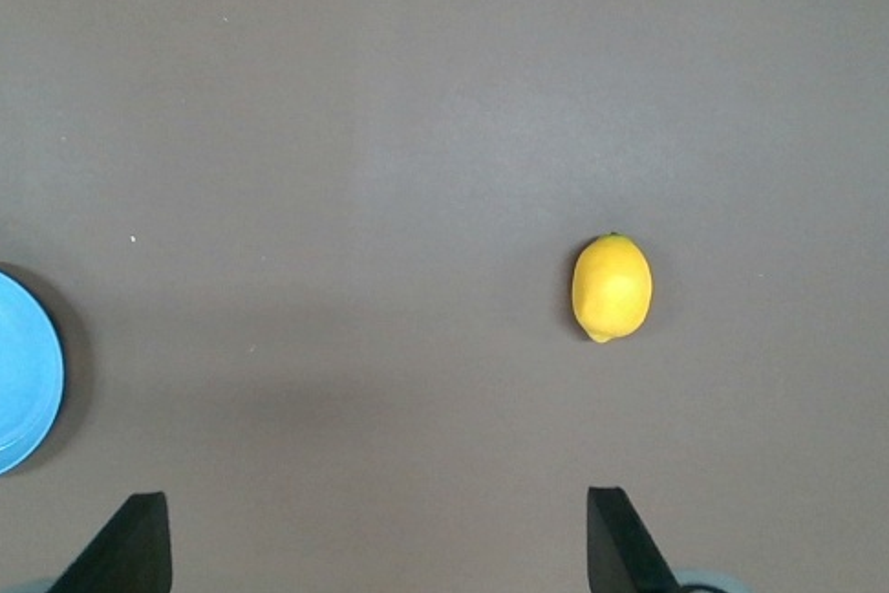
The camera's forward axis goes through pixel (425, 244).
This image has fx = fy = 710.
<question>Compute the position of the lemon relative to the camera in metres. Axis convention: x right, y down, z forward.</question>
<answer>(0.152, 0.028, 0.573)</answer>
